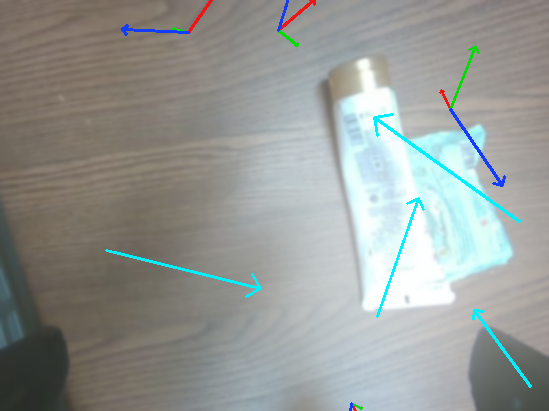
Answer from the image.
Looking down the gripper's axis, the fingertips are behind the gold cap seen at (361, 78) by twenty-four centimetres.
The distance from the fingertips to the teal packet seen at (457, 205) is twenty-eight centimetres.
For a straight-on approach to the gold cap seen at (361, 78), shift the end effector eight centimetres right and four centimetres up.
